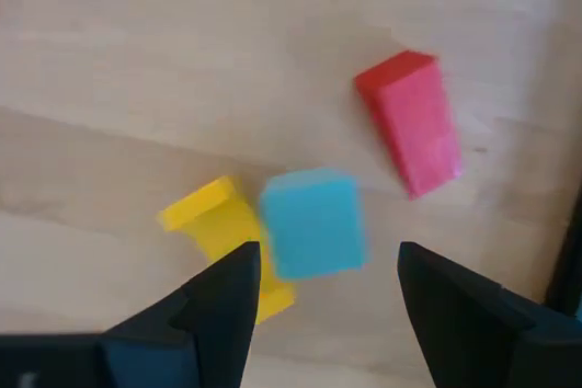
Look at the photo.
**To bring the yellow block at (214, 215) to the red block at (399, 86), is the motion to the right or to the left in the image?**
Right

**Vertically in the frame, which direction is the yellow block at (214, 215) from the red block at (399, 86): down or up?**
Down

